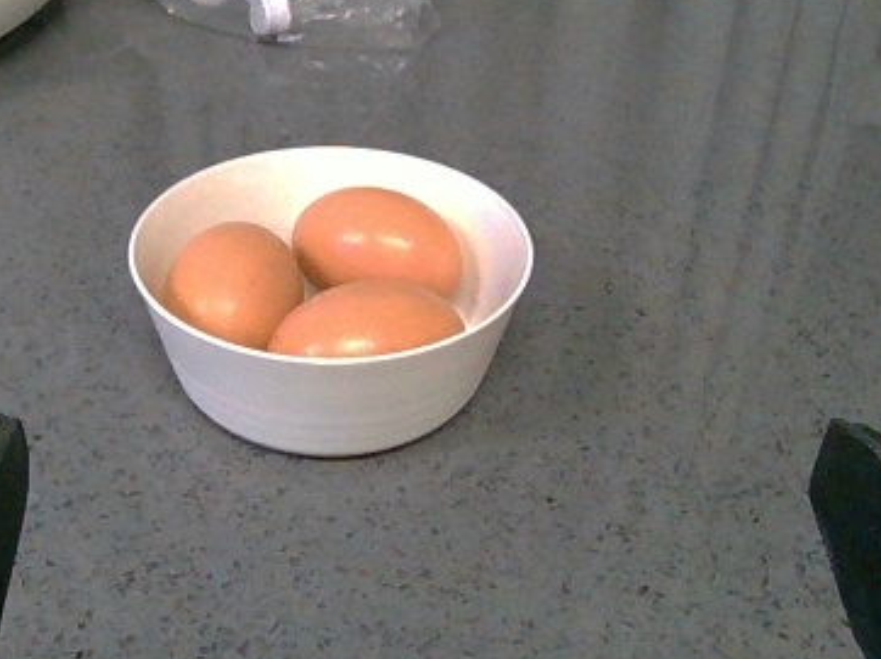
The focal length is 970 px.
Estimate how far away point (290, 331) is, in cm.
26.0
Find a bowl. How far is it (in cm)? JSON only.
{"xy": [310, 407], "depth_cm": 24.7}
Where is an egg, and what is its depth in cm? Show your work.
Pixel: (358, 232)
Opposite edges: (292, 233), (460, 246)
Size in pixels = sqrt((460 - 292)^2 + (246 - 233)^2) = 169 px
Physical size ≈ 5.4 cm
Distance from the camera = focal length * physical size / size in pixels = 970 * 5.4 / 169 = 31.0 cm
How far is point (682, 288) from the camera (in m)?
0.345
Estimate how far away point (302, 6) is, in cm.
55.2
